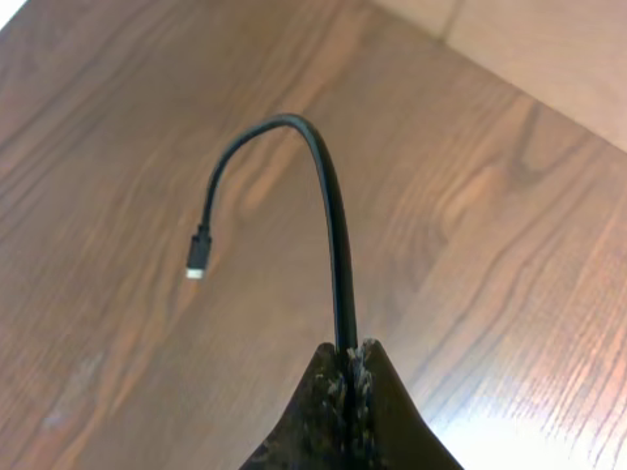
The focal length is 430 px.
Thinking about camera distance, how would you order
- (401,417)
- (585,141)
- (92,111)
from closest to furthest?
1. (401,417)
2. (585,141)
3. (92,111)

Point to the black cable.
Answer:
(338, 235)

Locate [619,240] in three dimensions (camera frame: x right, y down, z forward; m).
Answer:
(0.311, 0.006, 0.408)

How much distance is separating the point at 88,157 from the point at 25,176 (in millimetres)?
67

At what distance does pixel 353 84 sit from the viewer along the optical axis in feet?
1.480

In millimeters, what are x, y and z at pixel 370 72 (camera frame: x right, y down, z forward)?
(62, -175, 452)

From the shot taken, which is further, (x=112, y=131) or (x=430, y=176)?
(x=112, y=131)

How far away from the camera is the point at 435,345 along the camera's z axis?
1.322 ft

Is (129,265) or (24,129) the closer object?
(129,265)

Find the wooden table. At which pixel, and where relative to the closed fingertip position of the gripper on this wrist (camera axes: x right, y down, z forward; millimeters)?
(84, 157), offset (-243, -115, 360)

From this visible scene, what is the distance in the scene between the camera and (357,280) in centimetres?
41.7

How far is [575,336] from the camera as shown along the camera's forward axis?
0.396 meters

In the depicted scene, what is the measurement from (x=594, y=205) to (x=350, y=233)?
25.3 cm

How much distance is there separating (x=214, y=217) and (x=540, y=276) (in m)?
0.331

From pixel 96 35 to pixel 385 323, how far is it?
43.9 cm

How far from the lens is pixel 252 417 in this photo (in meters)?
0.403

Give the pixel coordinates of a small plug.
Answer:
(196, 260)

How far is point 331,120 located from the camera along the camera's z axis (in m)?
0.446

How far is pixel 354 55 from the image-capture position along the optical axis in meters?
0.457

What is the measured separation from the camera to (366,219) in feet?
1.399
